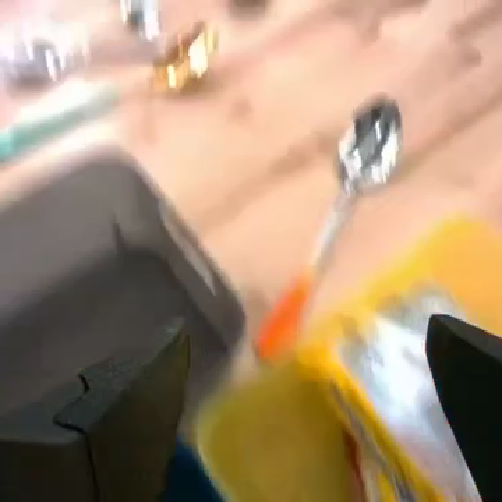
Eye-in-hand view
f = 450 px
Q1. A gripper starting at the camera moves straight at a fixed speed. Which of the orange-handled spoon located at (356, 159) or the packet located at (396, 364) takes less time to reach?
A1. the packet

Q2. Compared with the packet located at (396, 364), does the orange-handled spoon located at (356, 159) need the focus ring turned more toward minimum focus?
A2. no

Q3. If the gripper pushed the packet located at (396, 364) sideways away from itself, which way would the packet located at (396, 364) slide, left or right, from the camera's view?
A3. right

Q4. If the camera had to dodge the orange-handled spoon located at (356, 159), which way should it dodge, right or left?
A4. left

